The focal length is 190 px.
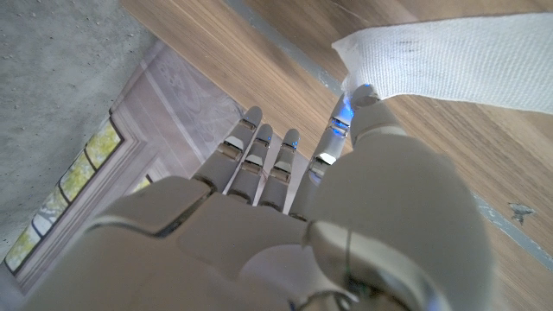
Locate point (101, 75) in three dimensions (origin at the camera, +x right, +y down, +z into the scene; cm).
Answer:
(-42.7, -19.2, 45.9)

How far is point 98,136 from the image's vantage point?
401 mm

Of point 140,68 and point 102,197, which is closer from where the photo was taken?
point 102,197

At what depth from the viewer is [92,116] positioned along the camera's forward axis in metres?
0.50

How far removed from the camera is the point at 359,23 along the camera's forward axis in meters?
0.13

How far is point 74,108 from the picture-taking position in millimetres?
454

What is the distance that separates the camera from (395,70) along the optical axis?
14.0cm

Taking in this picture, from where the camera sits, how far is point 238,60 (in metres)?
0.28

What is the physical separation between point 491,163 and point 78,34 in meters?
0.65

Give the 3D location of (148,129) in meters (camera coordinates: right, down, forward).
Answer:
(-0.278, -0.064, 0.405)

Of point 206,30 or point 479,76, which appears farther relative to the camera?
point 206,30

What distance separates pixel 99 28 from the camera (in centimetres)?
39.9

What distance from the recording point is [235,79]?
34.0 cm

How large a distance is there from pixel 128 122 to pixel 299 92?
38.0 cm

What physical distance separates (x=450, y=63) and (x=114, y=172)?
1.718 ft

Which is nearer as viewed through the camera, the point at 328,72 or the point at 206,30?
the point at 328,72

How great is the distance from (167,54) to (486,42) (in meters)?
0.51

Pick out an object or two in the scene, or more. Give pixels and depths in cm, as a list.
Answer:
- woven strip [449, 59]: 11.7 cm
